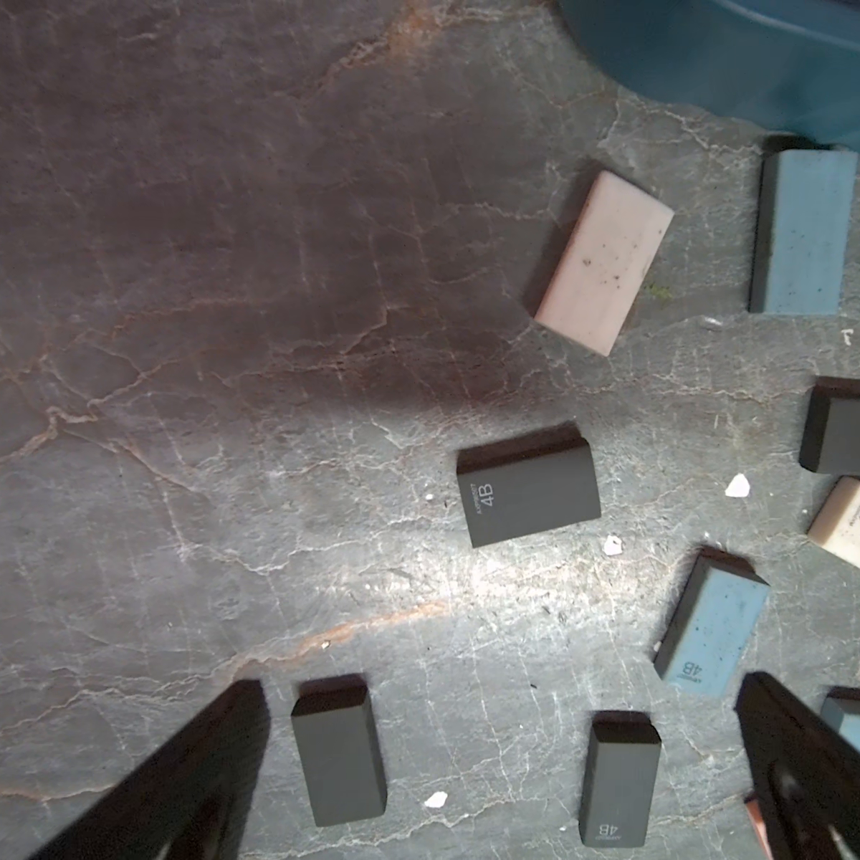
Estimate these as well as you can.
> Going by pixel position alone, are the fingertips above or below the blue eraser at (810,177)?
below
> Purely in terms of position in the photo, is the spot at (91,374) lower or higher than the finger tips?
higher
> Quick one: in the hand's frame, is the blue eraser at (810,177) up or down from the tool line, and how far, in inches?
3.4 inches up
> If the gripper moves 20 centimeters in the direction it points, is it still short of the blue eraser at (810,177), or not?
no
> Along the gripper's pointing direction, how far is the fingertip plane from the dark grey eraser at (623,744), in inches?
1.8 inches
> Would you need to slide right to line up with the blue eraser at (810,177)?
yes
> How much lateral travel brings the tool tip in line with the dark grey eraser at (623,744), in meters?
0.045 meters to the right
